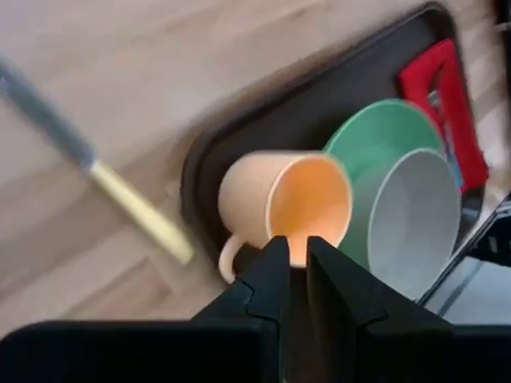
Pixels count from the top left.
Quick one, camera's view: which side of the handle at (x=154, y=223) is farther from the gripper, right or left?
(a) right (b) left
(b)
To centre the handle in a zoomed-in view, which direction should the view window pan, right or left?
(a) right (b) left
(b)
